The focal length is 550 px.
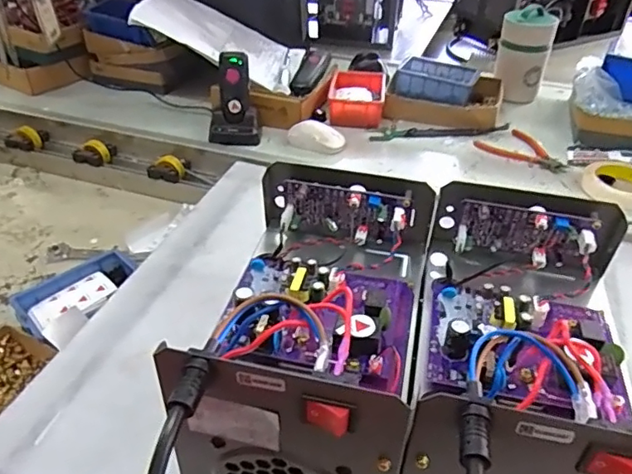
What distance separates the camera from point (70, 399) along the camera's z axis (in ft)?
1.680

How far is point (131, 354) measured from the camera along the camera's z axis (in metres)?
0.558

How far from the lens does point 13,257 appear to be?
796mm

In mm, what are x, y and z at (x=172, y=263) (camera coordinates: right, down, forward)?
(-175, 33, 669)

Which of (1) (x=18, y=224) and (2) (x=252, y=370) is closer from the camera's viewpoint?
(2) (x=252, y=370)

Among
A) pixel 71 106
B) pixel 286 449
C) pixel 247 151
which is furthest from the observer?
pixel 71 106

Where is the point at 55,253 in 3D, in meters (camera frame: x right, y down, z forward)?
(-0.380, 0.025, 0.800)

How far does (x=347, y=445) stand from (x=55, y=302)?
0.491m

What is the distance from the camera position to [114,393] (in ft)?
1.717

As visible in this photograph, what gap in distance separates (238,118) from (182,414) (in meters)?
0.679

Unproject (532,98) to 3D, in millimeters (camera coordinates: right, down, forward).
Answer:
(424, -272, 1070)

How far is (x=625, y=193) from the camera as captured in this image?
2.569 ft

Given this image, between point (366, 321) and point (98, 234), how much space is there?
0.592 m

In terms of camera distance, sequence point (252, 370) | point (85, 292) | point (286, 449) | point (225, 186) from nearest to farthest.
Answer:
point (252, 370), point (286, 449), point (85, 292), point (225, 186)

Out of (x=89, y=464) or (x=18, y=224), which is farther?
(x=18, y=224)

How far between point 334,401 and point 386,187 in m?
0.221

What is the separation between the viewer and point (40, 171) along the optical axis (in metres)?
0.941

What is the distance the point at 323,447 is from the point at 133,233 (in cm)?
58.3

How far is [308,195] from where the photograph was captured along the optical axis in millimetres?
485

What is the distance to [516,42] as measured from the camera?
1033 mm

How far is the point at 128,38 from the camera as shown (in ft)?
3.298

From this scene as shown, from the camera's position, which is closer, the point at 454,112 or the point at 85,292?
the point at 85,292

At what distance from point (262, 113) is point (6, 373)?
54.8cm
